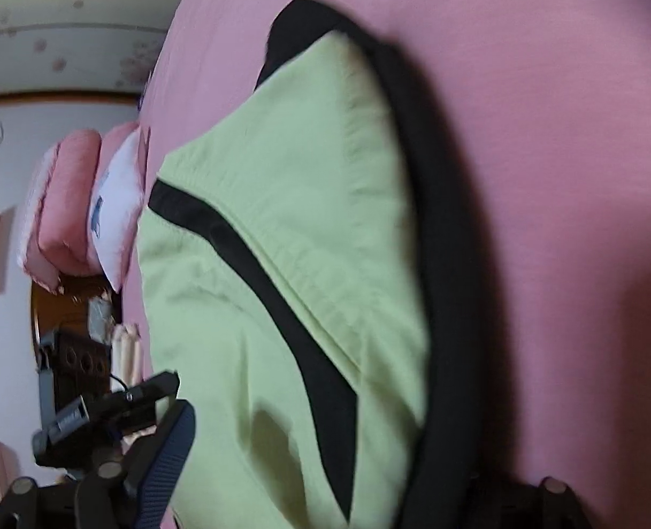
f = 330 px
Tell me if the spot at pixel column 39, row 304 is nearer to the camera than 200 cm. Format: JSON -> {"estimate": true}
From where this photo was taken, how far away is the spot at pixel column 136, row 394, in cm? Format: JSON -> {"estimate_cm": 19.6}
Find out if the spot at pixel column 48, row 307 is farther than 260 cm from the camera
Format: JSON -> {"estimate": false}
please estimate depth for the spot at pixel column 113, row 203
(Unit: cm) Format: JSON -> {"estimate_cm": 75.9}
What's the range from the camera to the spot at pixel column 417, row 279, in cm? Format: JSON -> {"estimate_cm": 7.3}
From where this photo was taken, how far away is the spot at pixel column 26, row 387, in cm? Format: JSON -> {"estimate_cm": 100.2}
